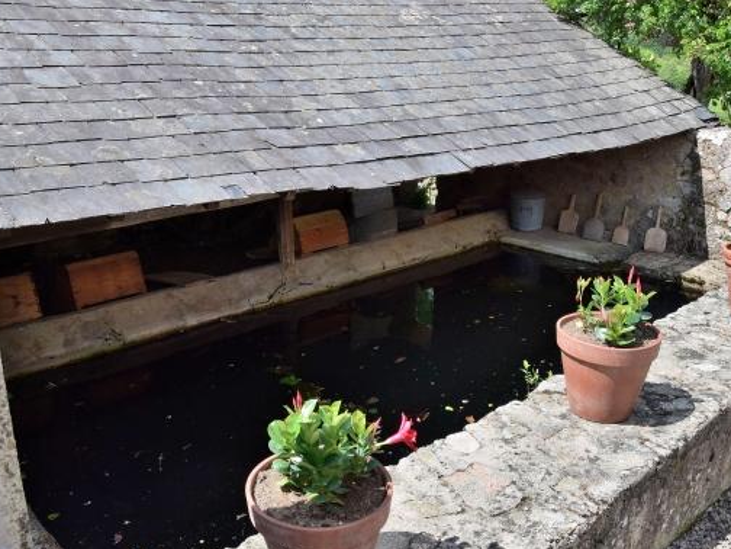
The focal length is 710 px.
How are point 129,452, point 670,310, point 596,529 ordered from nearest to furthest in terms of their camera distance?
point 596,529, point 129,452, point 670,310

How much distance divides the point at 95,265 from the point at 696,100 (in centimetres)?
766

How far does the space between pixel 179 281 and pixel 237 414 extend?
8.41ft

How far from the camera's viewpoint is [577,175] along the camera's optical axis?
962 cm

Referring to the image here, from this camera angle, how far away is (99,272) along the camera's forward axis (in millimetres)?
6884

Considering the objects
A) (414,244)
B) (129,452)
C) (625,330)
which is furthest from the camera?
(414,244)

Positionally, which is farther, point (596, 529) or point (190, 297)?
point (190, 297)

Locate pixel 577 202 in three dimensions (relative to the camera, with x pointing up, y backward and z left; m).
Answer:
(0.99, -9.74, -2.95)

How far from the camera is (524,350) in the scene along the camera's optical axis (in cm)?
647

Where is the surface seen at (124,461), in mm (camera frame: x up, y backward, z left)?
(-1252, -4881, 1620)

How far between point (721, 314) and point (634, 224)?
416 centimetres

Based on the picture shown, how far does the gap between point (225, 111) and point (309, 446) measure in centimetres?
406

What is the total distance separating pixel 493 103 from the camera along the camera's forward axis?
7.36 m

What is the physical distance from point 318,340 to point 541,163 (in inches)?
193

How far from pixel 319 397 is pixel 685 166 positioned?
550 centimetres

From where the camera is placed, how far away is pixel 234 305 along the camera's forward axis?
24.0ft

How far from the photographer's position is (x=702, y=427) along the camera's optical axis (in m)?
3.65

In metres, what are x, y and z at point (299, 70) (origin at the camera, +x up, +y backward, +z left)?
(1.95, -6.80, 0.63)

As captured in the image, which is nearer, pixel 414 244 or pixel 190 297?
pixel 190 297

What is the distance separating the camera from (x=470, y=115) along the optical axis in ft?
23.0

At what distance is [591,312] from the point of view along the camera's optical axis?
3.78 m

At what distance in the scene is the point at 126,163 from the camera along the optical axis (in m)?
4.88
